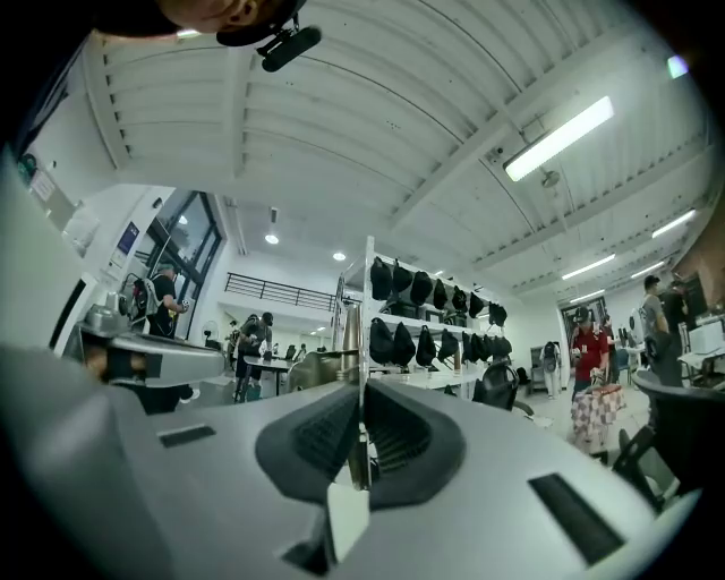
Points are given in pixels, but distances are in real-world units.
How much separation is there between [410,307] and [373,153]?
4.949ft

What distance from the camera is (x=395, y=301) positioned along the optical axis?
4.441ft

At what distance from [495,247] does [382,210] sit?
2.123 metres

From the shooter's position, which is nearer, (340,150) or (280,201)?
(340,150)

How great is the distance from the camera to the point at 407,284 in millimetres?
1164

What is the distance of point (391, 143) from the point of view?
4.237 ft

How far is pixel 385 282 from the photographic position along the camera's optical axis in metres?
1.061

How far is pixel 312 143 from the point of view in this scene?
1.295 metres

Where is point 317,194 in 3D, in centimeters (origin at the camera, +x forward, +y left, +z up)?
(188.0, 57.1, 117.8)

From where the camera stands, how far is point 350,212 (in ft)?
6.735

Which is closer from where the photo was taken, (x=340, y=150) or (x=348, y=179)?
(x=340, y=150)

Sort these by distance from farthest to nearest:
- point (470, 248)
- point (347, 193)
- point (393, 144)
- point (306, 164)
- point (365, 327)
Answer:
point (470, 248) > point (347, 193) > point (306, 164) > point (393, 144) > point (365, 327)

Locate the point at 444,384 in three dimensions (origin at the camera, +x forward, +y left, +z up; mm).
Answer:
(1073, -572, -671)

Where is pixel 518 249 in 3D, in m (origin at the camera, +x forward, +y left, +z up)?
(2.262, -2.575, 0.695)

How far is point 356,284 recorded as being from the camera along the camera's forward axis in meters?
1.673

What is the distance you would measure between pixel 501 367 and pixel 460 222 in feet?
6.613

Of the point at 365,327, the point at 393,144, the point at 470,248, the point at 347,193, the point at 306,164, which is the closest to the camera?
the point at 365,327

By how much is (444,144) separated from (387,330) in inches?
68.25

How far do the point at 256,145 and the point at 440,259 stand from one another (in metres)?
2.964

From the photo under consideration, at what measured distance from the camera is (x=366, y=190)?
6.011 ft

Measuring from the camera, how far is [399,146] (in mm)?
1316

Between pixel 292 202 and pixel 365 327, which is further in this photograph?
pixel 292 202

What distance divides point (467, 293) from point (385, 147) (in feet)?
5.352
